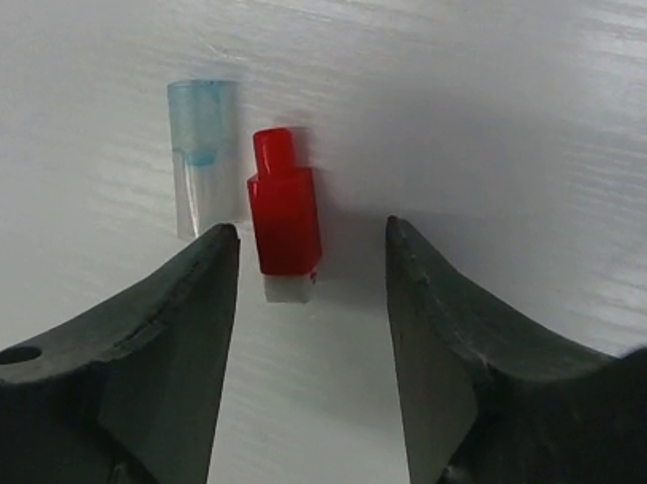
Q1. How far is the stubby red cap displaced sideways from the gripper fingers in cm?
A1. Left: 0.6 centimetres

